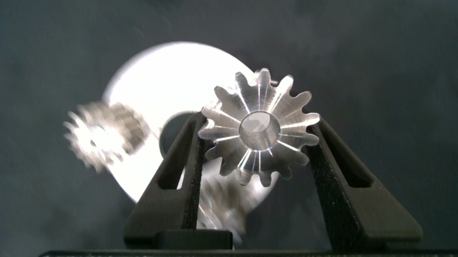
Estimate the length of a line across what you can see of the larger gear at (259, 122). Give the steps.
Physical size ≈ 4.3 cm
Endpoints: (256, 174), (263, 68)
Size in the image = √((263 − 256)² + (174 − 68)²) = 106 px
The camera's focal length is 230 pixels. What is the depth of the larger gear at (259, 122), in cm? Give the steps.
Distance = focal length × physical size ÷ size in the image = 230 × 4.3 ÷ 106 = 9.3 cm
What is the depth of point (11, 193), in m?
0.204
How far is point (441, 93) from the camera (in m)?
0.167
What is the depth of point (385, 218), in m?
0.067
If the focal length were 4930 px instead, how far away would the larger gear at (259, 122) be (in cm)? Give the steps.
Distance = focal length × physical size ÷ size in the image = 4930 × 4.3 ÷ 106 = 200.0 cm
